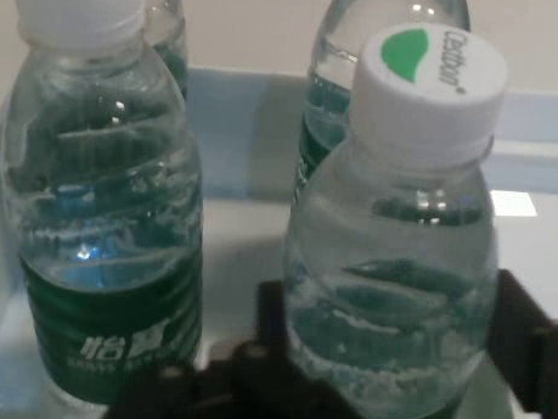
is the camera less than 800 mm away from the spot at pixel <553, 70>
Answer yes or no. Yes
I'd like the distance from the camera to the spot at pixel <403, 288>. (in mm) 170 mm
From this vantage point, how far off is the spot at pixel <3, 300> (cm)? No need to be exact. 31 cm
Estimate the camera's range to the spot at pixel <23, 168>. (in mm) 197 mm
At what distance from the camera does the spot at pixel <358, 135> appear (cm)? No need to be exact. 16 cm
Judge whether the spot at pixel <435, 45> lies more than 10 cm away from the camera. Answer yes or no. Yes
